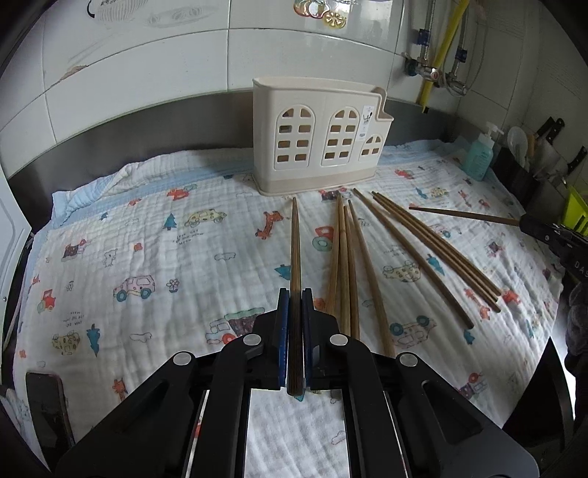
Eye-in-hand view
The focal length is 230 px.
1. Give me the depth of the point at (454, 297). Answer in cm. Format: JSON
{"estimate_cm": 20}
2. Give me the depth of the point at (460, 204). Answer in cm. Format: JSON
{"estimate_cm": 33}
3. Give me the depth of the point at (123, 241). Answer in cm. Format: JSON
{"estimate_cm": 21}
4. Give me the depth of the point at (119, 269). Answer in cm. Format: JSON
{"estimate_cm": 19}
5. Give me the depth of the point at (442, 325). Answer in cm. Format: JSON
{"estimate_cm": 18}
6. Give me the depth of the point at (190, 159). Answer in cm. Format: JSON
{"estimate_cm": 31}
